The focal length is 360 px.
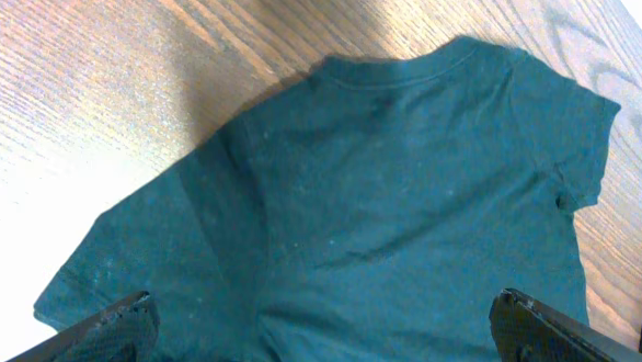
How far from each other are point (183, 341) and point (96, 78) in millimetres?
187

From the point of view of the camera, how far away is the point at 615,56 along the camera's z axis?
0.434 metres

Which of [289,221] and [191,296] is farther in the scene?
[289,221]

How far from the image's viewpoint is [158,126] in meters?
0.241

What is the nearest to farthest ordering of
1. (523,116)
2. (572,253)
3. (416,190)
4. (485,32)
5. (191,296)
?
(191,296)
(416,190)
(485,32)
(523,116)
(572,253)

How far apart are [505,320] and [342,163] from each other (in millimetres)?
216

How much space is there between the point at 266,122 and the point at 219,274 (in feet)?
0.389

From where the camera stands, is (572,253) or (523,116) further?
(572,253)

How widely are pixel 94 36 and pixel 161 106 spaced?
56 millimetres

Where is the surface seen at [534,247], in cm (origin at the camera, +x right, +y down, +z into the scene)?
(23.9, 7.5, 39.4)

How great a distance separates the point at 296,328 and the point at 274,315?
23 millimetres

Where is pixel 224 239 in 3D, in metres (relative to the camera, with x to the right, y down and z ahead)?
(-0.071, 0.043, 0.261)

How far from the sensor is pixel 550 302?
40.9 centimetres

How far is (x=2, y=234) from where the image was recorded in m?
0.211

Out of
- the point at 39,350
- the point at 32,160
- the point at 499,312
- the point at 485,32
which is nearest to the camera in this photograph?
the point at 39,350

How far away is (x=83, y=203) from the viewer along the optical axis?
0.226 metres

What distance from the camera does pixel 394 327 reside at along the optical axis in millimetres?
323

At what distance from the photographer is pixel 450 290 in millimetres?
347

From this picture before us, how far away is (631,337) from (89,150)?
670mm

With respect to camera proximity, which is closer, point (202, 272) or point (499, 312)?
point (499, 312)

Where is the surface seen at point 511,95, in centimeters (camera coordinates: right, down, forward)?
(20.0, -8.9, 36.9)

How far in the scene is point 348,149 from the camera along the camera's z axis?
0.981 ft

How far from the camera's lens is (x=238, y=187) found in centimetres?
26.4
